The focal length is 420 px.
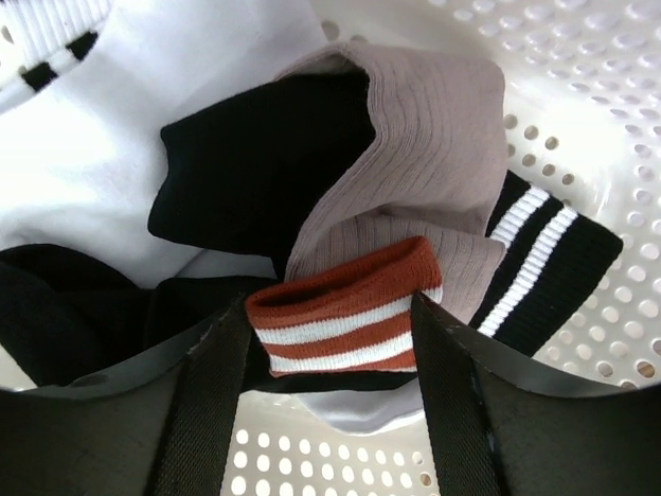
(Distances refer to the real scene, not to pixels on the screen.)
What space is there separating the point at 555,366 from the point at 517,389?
0.572 feet

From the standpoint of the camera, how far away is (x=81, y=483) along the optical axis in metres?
0.053

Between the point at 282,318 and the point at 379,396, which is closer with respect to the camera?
the point at 282,318

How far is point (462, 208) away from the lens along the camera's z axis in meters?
0.149

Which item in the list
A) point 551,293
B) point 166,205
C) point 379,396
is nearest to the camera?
point 166,205

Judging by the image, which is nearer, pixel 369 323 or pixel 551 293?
pixel 369 323

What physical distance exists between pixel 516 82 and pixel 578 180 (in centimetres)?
5.6

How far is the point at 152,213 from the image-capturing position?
0.135 meters

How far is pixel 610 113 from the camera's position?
0.158m

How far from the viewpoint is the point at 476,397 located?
0.253 feet

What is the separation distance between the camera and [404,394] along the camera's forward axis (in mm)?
201

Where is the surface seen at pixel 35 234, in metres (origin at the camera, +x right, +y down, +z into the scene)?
(-0.100, -0.004, 0.139)

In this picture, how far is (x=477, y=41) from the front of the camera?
5.69 inches

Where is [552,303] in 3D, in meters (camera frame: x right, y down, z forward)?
(0.099, 0.025, 0.182)

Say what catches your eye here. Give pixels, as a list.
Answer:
- white mesh basket (585, 122)

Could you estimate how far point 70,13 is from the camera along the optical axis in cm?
12.8

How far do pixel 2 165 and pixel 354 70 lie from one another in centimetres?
11.5

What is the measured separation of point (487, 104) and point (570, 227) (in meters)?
0.073
